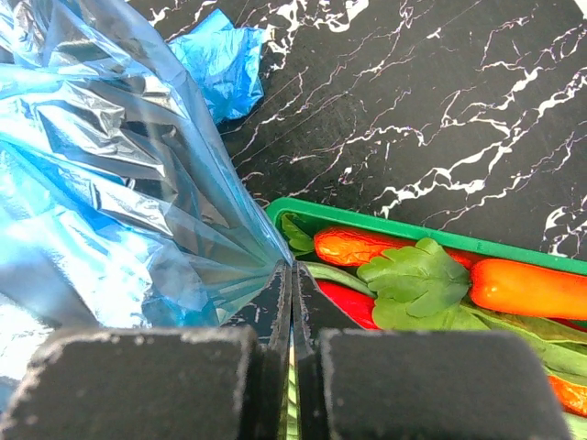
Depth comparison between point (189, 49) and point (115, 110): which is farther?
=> Point (189, 49).
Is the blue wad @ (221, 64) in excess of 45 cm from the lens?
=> Nope.
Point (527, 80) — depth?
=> 36.3 cm.
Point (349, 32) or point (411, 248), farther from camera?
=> Point (349, 32).
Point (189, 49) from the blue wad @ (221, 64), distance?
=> 3.1 cm.
